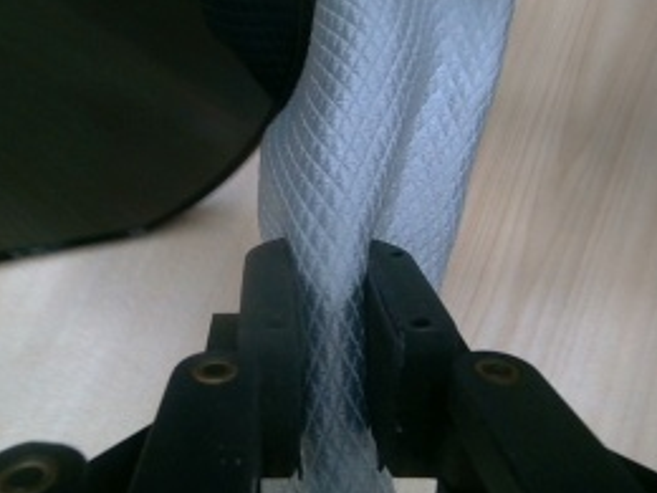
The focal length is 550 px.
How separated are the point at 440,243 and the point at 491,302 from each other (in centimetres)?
9.0

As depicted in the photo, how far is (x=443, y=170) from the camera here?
0.107m

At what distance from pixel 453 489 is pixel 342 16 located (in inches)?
2.83

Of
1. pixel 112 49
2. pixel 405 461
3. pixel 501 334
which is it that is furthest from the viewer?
pixel 501 334

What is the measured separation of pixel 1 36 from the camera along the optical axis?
9.1 cm

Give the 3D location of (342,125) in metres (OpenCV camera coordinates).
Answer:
(0.002, -0.020, 0.089)

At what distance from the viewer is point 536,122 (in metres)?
0.215

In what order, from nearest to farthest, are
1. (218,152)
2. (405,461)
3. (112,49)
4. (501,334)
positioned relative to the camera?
(405,461), (112,49), (218,152), (501,334)

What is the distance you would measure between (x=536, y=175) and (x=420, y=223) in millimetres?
120

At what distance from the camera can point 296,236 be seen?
0.291 ft

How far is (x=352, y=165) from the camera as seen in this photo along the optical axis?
89 millimetres

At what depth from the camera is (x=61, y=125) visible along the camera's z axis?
11.7 cm

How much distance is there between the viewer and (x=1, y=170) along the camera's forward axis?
124 millimetres

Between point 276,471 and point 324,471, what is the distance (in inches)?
0.67

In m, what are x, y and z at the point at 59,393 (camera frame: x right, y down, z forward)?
(-0.081, 0.044, 0.156)

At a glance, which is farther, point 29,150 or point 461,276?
point 461,276

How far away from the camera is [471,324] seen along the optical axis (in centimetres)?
18.8

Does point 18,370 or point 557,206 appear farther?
point 557,206

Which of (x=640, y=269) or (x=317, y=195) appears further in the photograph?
(x=640, y=269)

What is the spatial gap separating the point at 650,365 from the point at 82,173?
0.629ft

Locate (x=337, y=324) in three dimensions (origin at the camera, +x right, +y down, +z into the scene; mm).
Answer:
(1, 12, 87)

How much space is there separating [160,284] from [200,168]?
4.5 centimetres

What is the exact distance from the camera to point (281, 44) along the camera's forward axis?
9.3cm
